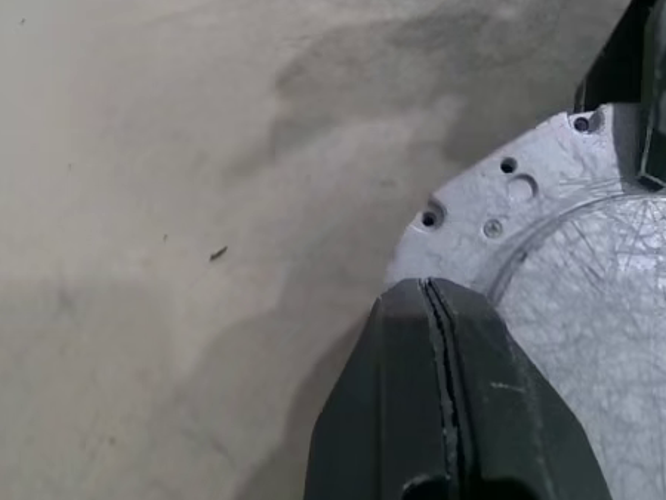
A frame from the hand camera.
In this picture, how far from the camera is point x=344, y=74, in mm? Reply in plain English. Around 180 millimeters.
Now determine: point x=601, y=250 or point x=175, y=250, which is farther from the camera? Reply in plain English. Point x=175, y=250 is more distant.
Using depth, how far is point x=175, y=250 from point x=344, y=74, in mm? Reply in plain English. I get 75 millimeters.
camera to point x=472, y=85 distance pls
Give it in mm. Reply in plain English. Point x=472, y=85 sits about 172 millimeters away.
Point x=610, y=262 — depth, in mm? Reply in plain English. Close to 100 millimeters.
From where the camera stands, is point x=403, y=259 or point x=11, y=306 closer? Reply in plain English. Should be point x=403, y=259.
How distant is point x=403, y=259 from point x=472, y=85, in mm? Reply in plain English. Close to 85 millimeters.
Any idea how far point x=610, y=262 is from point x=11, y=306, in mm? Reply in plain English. roughly 137 millimeters
